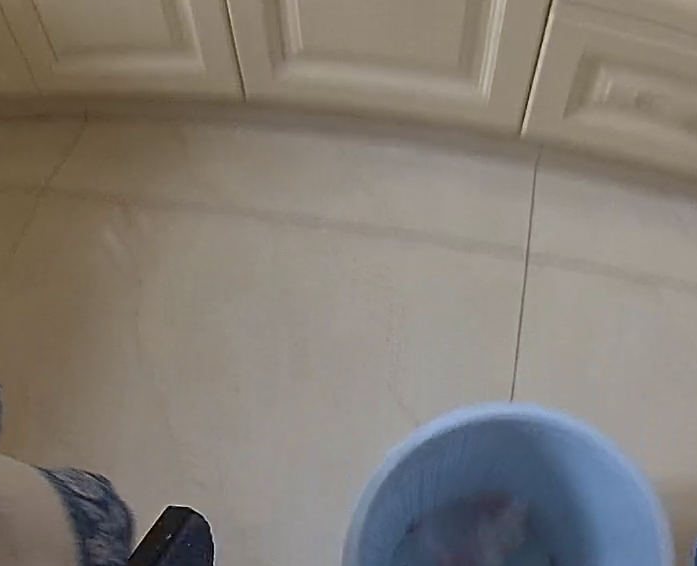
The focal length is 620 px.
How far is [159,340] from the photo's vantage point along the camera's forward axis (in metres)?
0.74

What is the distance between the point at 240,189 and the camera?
854 mm

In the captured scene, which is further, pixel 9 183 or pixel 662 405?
pixel 9 183

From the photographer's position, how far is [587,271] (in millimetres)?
792

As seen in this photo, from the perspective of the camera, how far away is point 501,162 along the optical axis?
0.84 m

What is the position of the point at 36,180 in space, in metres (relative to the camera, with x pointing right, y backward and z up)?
(-0.478, -0.882, 0.164)

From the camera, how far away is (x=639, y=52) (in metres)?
0.61

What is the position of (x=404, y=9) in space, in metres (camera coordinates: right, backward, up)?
(0.050, -0.639, 0.294)

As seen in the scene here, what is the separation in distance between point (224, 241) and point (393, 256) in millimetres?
217

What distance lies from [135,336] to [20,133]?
469 millimetres

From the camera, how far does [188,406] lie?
2.306 feet

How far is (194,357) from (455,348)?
0.30 meters

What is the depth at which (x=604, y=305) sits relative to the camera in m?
0.77

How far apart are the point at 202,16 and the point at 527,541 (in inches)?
26.94

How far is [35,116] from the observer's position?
957mm

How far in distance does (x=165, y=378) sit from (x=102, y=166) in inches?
14.93

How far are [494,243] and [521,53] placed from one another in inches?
9.32

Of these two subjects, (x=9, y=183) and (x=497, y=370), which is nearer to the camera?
(x=497, y=370)

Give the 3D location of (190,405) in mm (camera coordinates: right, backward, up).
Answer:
(-183, -704, -135)

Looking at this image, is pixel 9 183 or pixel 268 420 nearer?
pixel 268 420

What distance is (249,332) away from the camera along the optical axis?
74.1 centimetres
